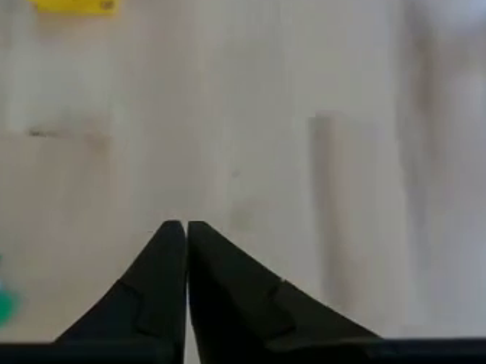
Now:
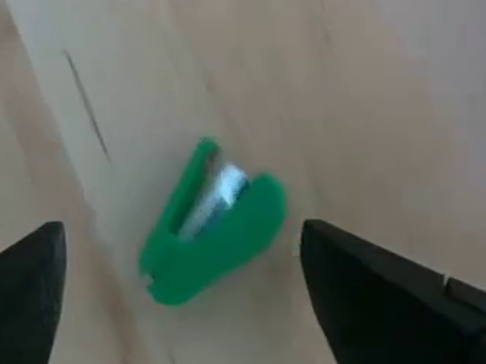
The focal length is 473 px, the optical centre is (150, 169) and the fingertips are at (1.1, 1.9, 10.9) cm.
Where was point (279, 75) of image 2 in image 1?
[39, 222]
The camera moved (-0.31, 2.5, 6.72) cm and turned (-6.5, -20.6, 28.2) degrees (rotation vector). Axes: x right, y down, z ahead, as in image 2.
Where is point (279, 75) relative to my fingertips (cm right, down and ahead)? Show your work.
Same point in image 1: (39, 222)
Lens distortion: small
With the camera's turn undone = (39, 222) rotated by (6.5, 20.6, -28.2) degrees = (230, 174)
Disparity in y = 174 - 75 = 99 px
Pixels from centre = 174 - 169 = 5 px
Depth = (focal length * move down - pixels from centre * move ahead) / disparity = (473 * 2.5 - 5 * 6.72) / 99 = (1182.5 - 33.6) / 99 = 1148.9 / 99 = 11.6 cm
Right of the camera = (x - centre x) * depth / focal length = (279 - 150) * 11.6 / 473 = 3.2 cm
Down from the camera = (y - centre y) * depth / focal length = (75 - 169) * 11.6 / 473 = -2.3 cm
Offset = (right, down, depth) - fingertips = (3.2, -2.3, 11.6) - (1.1, 1.9, 10.9) = (2.1, -4.2, 0.7) cm
Would the fingertips close on that exact spot? no
